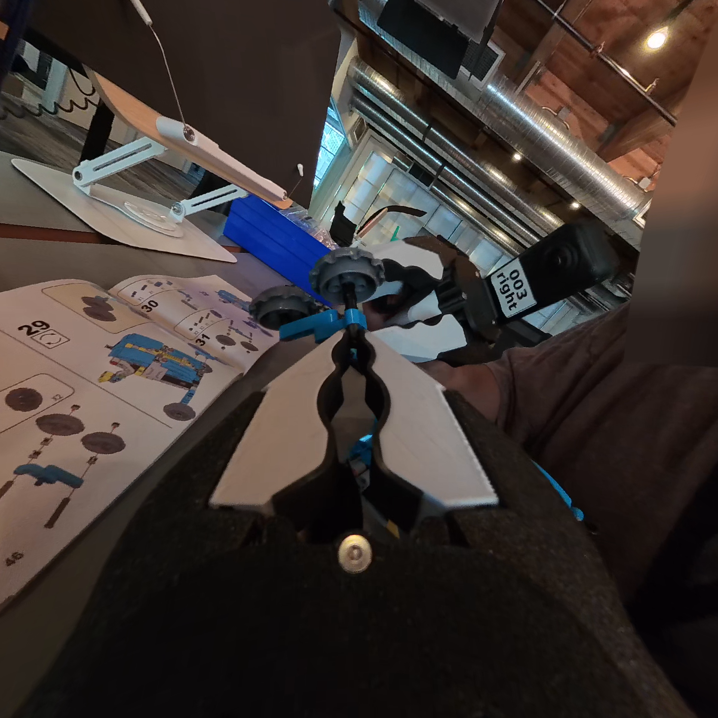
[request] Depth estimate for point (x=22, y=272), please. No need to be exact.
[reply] About 0.21 m.
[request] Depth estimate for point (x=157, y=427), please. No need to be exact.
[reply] About 0.17 m.
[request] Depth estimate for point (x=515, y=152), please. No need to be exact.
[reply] About 4.46 m.
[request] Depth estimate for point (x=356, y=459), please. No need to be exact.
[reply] About 0.19 m.
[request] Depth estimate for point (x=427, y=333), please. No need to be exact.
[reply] About 0.19 m.
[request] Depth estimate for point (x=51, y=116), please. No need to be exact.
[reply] About 2.87 m.
